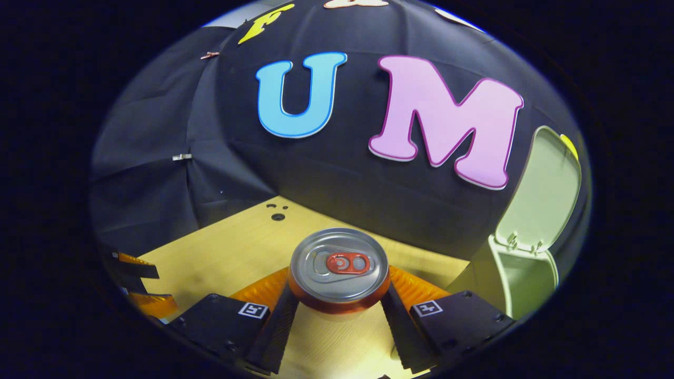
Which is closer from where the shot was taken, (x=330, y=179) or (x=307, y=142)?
(x=307, y=142)

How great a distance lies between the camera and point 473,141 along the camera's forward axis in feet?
0.84

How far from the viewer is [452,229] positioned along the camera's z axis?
1.319ft

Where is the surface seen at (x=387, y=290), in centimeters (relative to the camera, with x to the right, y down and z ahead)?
(3.4, 7.3, 9.4)

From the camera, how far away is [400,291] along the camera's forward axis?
0.292 feet

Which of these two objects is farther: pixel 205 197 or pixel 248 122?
pixel 205 197

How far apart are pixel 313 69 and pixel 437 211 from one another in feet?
1.79

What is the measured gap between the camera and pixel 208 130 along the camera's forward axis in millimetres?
504

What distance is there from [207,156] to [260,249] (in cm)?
57.5

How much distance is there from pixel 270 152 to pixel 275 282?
1.876ft

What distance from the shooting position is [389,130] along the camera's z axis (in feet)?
1.13

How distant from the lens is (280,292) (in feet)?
0.29

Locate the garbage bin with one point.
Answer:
(518, 279)

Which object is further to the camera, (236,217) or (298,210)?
(298,210)

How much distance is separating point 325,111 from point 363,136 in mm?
122

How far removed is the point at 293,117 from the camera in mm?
421

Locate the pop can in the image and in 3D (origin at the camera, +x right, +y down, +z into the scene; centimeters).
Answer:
[338, 273], at (0.0, 4.8, 8.2)

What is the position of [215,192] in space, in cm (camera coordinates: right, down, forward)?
(-64.8, -1.6, 72.6)

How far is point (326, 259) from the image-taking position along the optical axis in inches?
3.50
